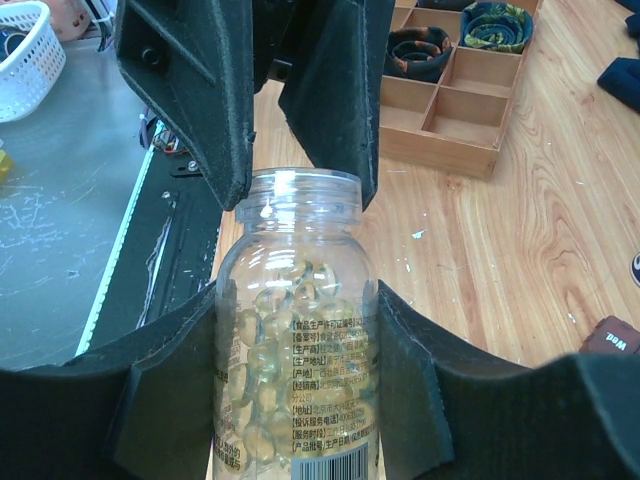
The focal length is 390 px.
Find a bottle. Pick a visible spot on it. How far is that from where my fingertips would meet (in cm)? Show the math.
Where the fingertips would meet: pixel (300, 288), depth ≈ 14.9 cm
Bottle: pixel (296, 340), depth ≈ 9.6 cm
Forward = object depth - fingertip depth = 9.6 - 14.9 = -5.3 cm
Right of the fingertips ≈ 0.1 cm
Down from the fingertips ≈ 0.6 cm
Total distance = sqrt(forward^2 + right^2 + down^2) = sqrt((-5.3)^2 + 0.1^2 + 0.6^2) = 5.3 cm
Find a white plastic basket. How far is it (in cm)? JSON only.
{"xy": [30, 72], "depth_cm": 60.0}
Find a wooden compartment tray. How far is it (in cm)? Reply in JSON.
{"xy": [447, 124], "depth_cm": 49.5}
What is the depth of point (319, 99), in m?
0.136
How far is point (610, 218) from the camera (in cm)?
39.9
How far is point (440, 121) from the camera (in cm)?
49.8
